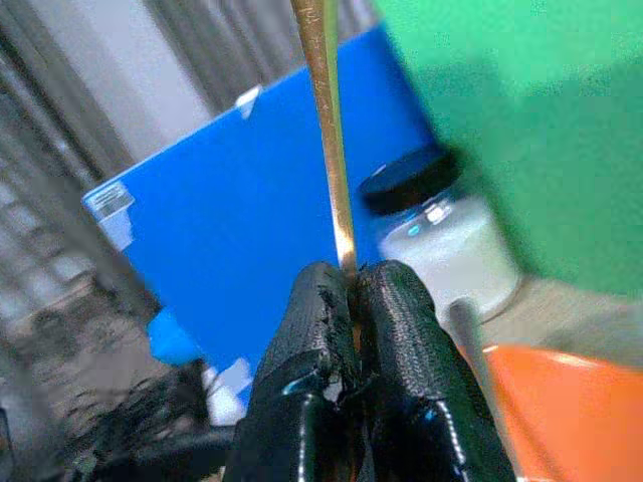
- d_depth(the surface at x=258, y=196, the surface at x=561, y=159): 141 millimetres
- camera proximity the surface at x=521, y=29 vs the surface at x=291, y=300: the surface at x=291, y=300
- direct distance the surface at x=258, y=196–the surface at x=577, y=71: 293 millimetres
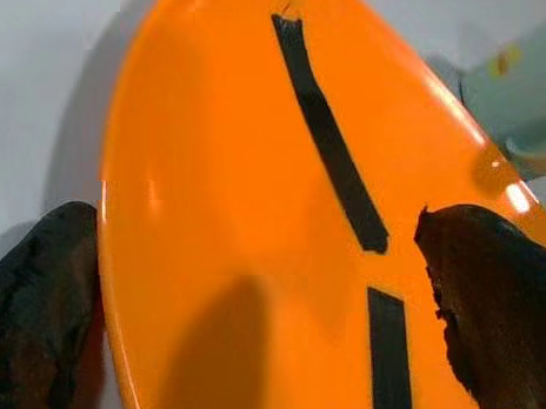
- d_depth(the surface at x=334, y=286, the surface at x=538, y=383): 67 millimetres
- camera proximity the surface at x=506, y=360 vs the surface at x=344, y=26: the surface at x=506, y=360
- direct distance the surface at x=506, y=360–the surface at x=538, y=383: 7 millimetres
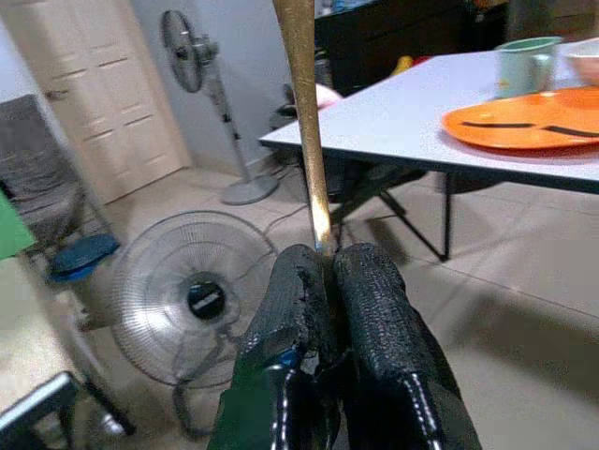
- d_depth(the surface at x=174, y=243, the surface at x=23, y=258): 389 millimetres
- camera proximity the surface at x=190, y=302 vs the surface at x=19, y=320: the surface at x=19, y=320
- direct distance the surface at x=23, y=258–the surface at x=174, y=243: 403 millimetres
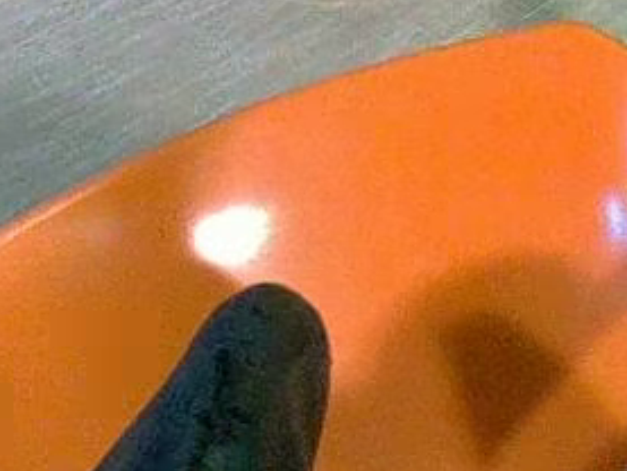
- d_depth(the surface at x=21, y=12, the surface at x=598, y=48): 142 millimetres
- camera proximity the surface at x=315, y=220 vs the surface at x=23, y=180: the surface at x=315, y=220
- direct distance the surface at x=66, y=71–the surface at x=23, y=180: 39 millimetres
